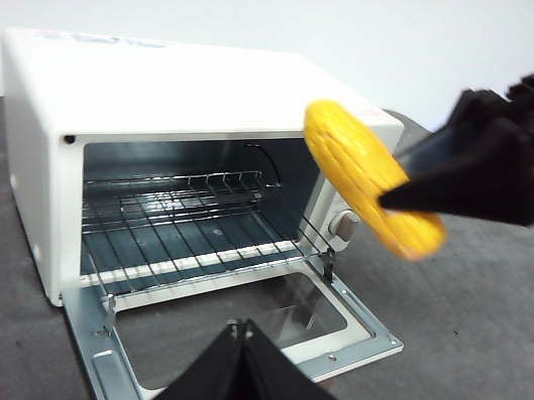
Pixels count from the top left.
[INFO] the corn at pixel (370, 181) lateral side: Right.
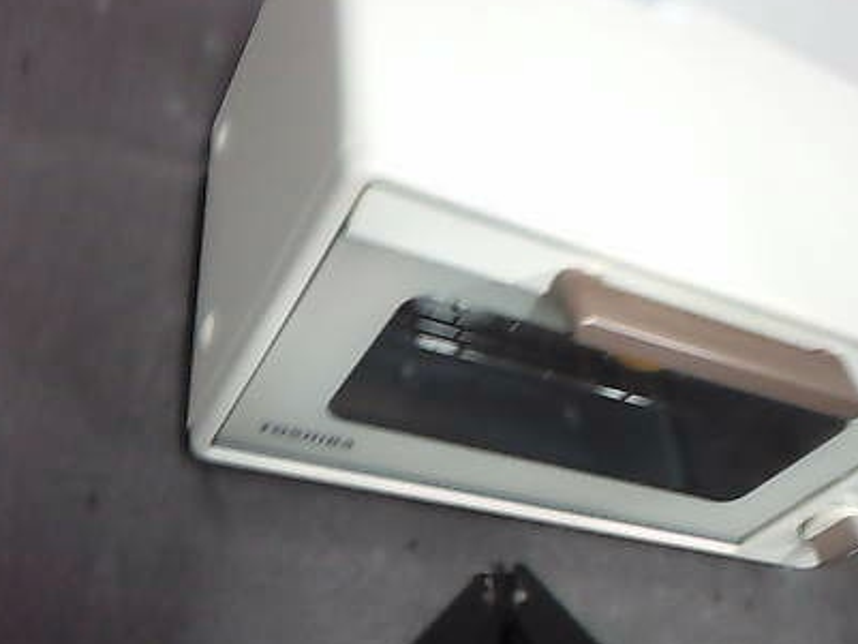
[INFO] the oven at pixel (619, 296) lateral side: Right.
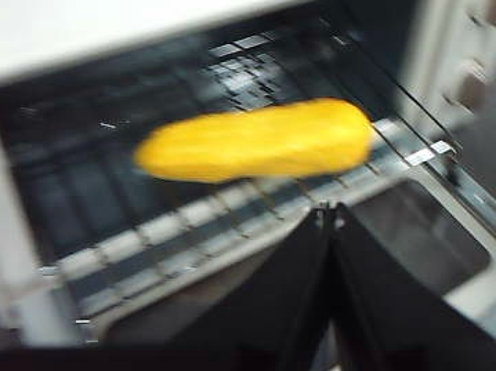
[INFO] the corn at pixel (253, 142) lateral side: Left.
